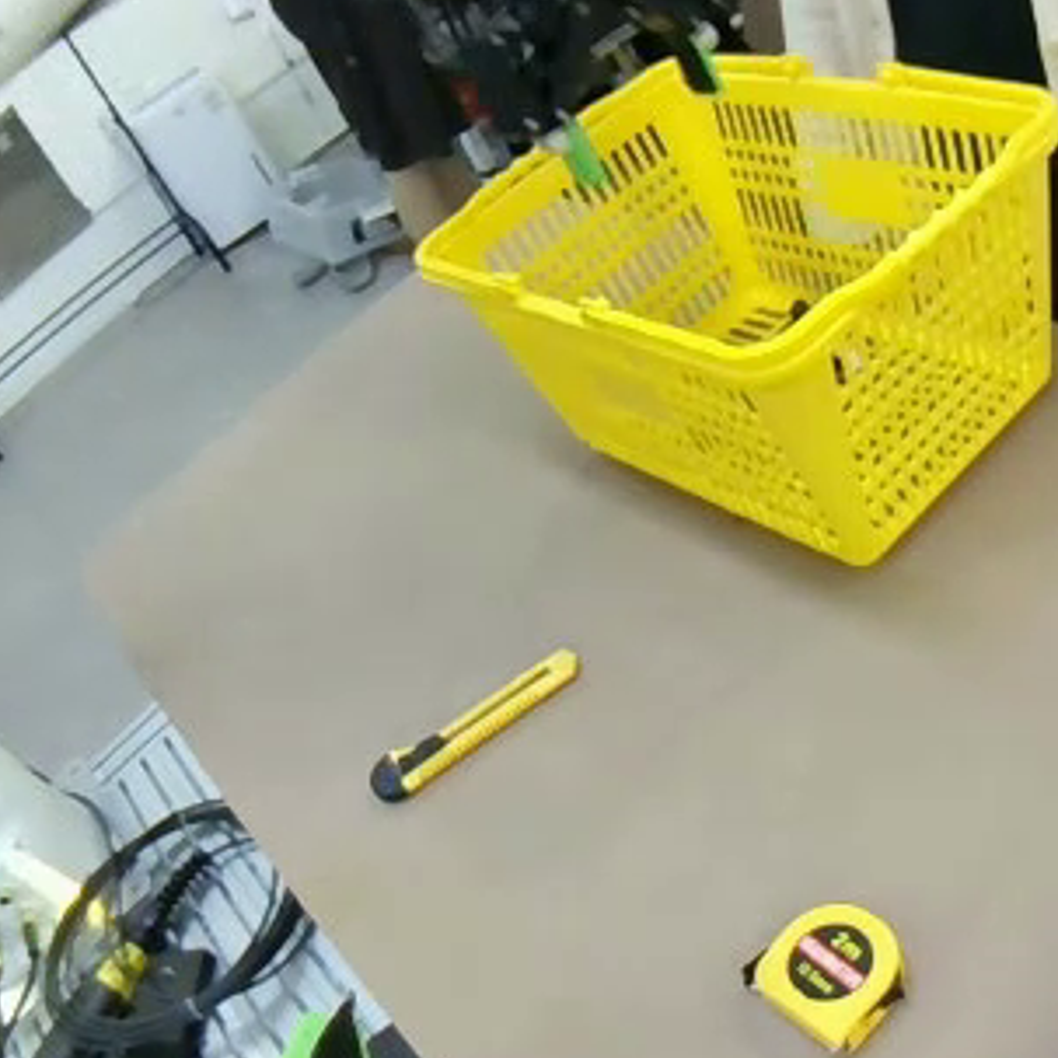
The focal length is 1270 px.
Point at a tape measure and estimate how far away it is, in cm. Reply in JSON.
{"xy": [829, 972], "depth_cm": 53.4}
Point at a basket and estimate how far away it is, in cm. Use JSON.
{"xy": [822, 221], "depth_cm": 82.9}
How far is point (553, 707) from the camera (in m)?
0.736
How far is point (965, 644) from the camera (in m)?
0.652
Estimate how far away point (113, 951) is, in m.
0.899
